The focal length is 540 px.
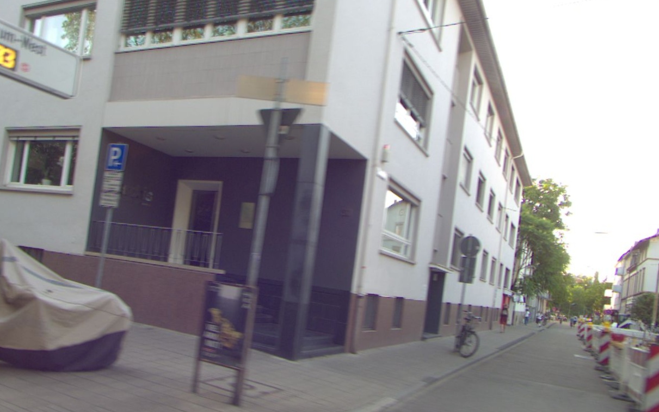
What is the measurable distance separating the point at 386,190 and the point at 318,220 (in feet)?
12.4

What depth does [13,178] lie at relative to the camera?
43.5ft

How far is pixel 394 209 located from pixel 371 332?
4898 mm

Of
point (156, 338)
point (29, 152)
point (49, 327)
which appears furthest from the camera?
point (29, 152)

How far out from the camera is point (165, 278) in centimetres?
1038

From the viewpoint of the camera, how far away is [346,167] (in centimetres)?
1208

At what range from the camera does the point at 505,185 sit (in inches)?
1314

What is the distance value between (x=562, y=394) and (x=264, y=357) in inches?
241

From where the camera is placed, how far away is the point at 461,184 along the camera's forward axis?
21220 mm

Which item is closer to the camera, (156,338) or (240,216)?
(156,338)

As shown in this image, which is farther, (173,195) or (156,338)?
(173,195)

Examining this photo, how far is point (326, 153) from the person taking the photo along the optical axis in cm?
978

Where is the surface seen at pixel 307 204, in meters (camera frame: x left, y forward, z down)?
(0.41, 9.48, -0.01)

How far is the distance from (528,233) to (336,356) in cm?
3707

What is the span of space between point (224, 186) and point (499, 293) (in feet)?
88.8

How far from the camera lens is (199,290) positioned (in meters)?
10.0

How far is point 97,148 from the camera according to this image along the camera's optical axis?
11.7 m

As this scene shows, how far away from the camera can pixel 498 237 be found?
32.8 meters

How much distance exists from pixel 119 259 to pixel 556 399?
29.3 feet

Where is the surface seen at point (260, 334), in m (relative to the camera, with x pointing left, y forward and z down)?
(1.27, 9.76, 2.30)

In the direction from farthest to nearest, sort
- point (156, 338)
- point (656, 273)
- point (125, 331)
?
point (656, 273) > point (156, 338) > point (125, 331)

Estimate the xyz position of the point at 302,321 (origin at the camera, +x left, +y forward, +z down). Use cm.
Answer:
(48, 934, 195)

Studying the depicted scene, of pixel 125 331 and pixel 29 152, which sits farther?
pixel 29 152
